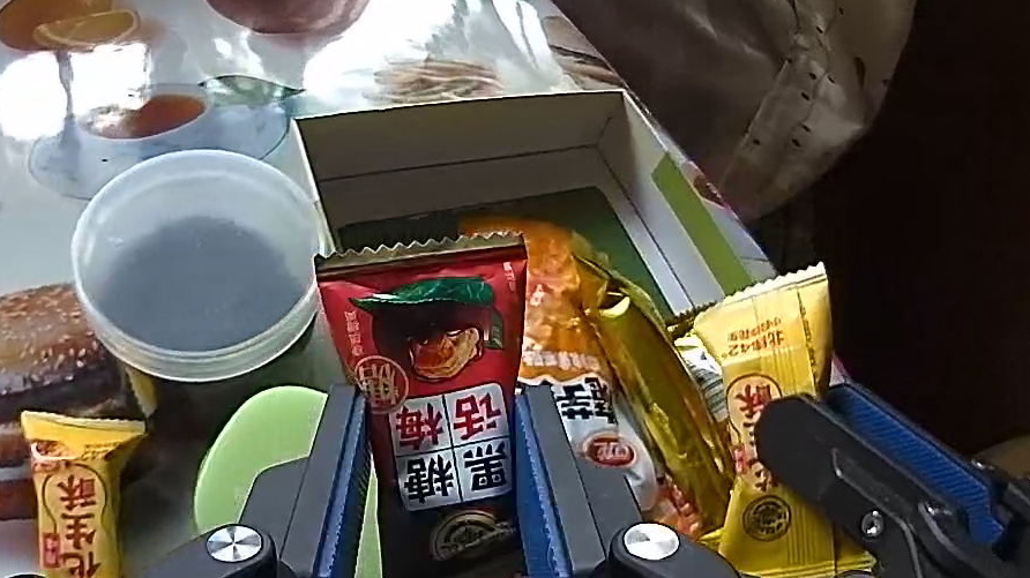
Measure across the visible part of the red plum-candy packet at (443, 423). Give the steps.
Physical span ≈ 5.8 cm
Opposite edges: (419, 246), (463, 569)
Span in the image = √((463 − 419)² + (569 − 246)²) = 326 px
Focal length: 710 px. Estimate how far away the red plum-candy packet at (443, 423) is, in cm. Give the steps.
Distance = focal length × physical span ÷ span in the image = 710 × 5.8 ÷ 326 = 12.6 cm
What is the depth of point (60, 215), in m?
0.246
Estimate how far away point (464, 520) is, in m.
0.115
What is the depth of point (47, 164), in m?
0.258
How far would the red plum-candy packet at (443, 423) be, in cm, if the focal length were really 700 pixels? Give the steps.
Distance = focal length × physical span ÷ span in the image = 700 × 5.8 ÷ 326 = 12.5 cm
